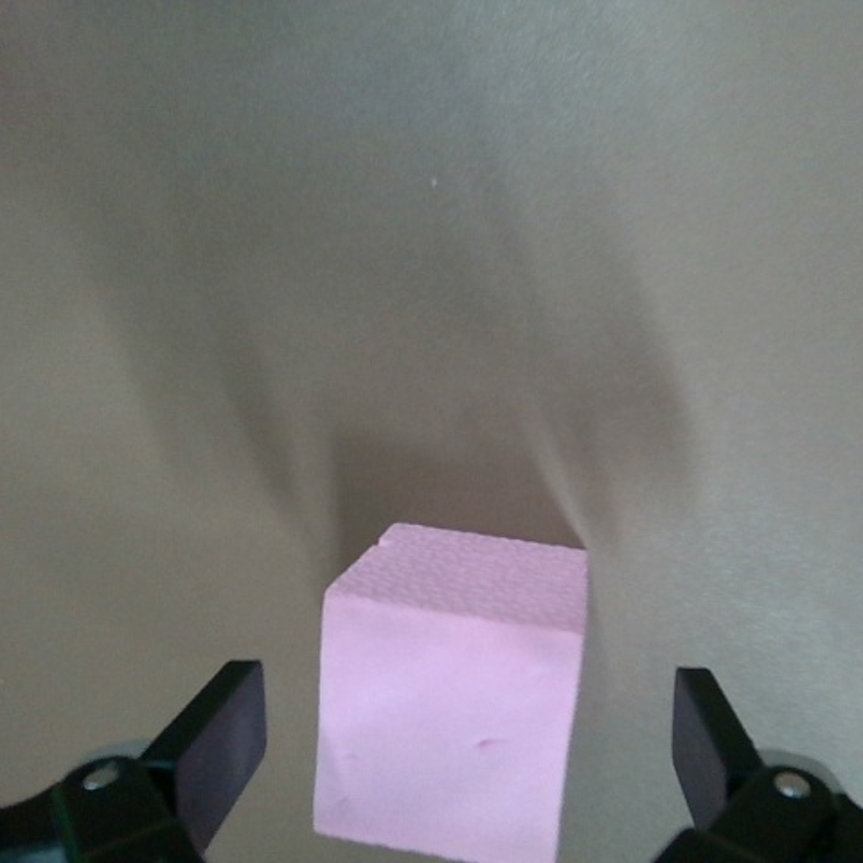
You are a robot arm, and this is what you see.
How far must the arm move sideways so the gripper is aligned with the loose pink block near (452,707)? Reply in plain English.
That's 0.4 cm left.

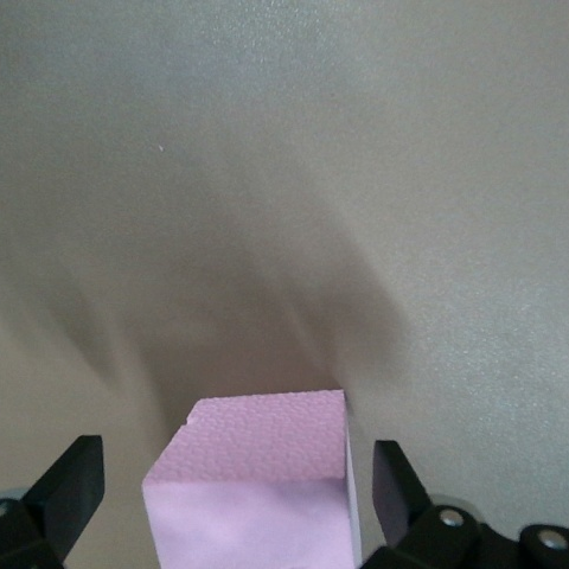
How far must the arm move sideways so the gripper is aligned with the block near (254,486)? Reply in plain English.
That's 0.7 cm right.

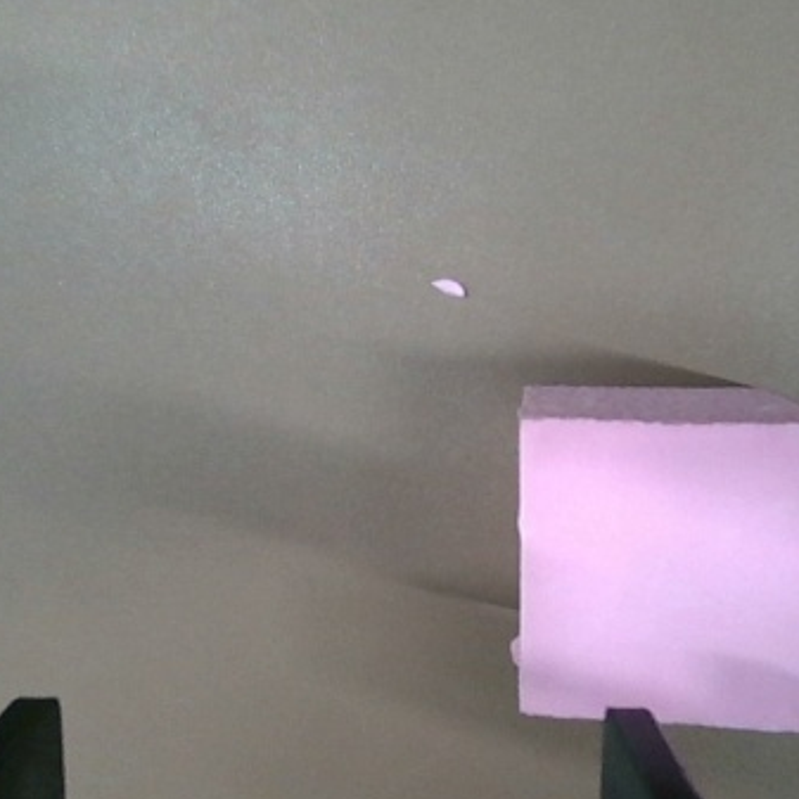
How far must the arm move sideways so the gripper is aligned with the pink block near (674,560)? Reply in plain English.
That's 6.5 cm right.

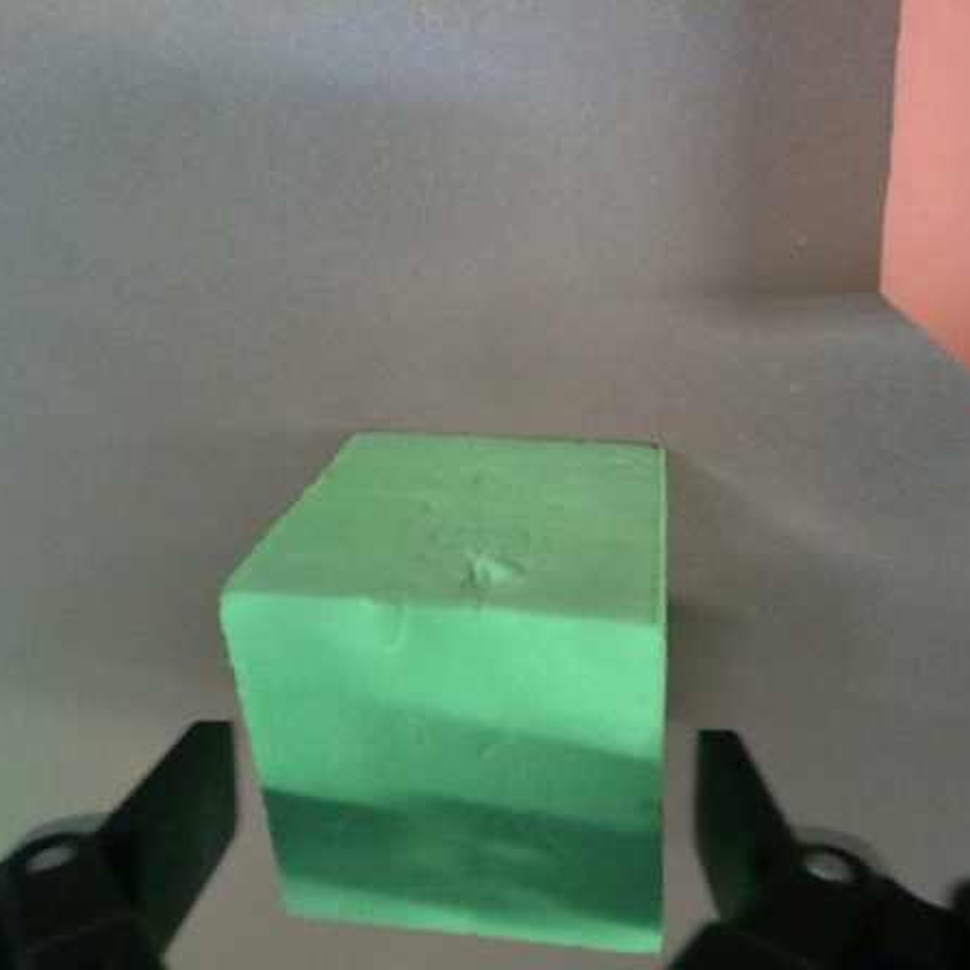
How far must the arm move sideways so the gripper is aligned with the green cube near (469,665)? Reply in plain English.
That's 0.4 cm right.

